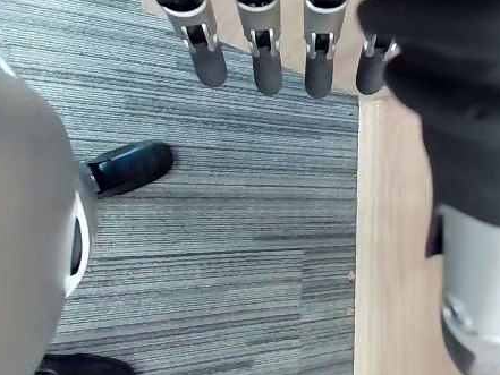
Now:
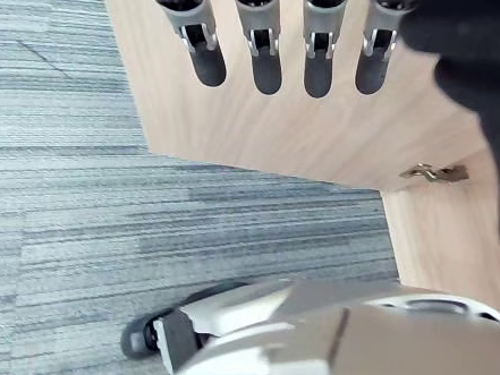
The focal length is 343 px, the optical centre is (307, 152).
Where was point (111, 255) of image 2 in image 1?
[96, 104]
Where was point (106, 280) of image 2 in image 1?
[91, 126]
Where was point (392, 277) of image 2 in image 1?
[352, 175]
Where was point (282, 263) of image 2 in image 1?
[257, 144]
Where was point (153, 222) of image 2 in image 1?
[139, 82]
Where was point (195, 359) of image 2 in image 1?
moved
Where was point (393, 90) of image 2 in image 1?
out of view
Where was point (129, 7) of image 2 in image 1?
out of view
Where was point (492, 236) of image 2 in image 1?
hidden
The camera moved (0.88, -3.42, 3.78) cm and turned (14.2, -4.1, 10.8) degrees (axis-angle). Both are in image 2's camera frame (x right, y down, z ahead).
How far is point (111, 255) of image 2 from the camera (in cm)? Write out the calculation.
In image 1: (96, 104)
Lens distortion: small
Corrected for the turn = (96, 104) rotated by (-14.2, 4.1, -10.8) degrees = (129, 226)
Shift in y = 226 - 255 = -29 px
Pixels from centre = 226 - 152 = 74 px
Depth = (focal length * move down - pixels from centre * move ahead) / shift = (343 * (-3.42) - 74 * 3.78) / (-29) = (-1173.06 - 279.72) / (-29) = -1452.78 / (-29) = 50.1 cm
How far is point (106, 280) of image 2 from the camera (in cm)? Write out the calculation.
In image 1: (91, 126)
Lens distortion: small
Corrected for the turn = (91, 126) rotated by (-14.2, 4.1, -10.8) degrees = (126, 249)
Shift in y = 249 - 280 = -31 px
Pixels from centre = 249 - 152 = 97 px
Depth = (focal length * move down - pixels from centre * move ahead) / shift = (343 * (-3.42) - 97 * 3.78) / (-31) = (-1173.06 - 366.66) / (-31) = -1539.72 / (-31) = 49.7 cm
